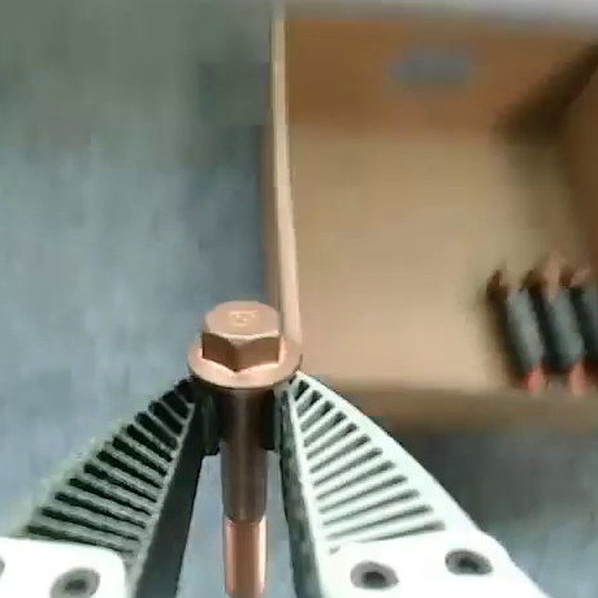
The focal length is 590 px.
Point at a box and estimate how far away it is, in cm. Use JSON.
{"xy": [446, 148], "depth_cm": 33.1}
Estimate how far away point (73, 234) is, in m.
0.298
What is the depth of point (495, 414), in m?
0.240
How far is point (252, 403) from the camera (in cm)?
11.4
